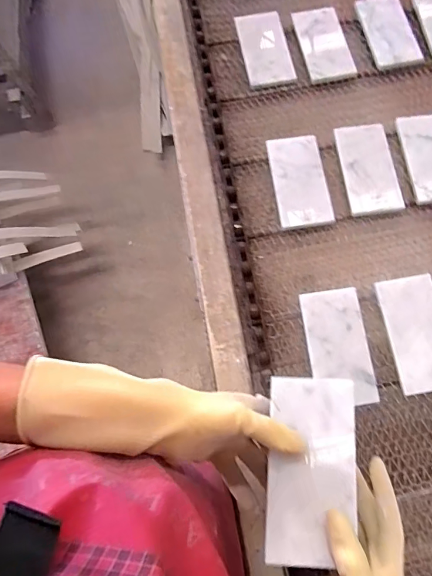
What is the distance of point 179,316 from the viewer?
4.586 feet

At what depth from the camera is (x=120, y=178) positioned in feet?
5.820

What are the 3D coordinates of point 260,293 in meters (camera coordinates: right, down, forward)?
(0.068, 0.010, 0.556)

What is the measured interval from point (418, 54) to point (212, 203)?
47.4 centimetres

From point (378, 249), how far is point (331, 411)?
0.306m

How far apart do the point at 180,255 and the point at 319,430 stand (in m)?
1.205

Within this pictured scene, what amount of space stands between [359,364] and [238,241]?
246 mm

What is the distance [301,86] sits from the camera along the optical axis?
688 millimetres

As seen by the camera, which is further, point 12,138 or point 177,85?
point 12,138

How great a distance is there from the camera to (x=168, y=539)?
254mm

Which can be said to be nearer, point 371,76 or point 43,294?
point 371,76

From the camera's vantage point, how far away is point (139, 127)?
71.13 inches

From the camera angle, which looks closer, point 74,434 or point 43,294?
point 74,434

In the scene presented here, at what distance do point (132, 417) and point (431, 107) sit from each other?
0.683 metres

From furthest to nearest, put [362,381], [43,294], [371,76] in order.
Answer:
1. [43,294]
2. [371,76]
3. [362,381]

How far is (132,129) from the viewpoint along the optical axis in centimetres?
180.4

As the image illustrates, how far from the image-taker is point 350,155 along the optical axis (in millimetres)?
608

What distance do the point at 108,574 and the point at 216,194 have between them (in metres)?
0.515

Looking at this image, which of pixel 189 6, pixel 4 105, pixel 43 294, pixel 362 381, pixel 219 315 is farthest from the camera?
pixel 4 105

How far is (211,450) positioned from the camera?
362 mm

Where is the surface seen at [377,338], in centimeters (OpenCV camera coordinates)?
(23.5, 7.4, 53.4)

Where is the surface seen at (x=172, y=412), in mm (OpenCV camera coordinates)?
(-34, 107, 338)

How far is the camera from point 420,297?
0.512 metres
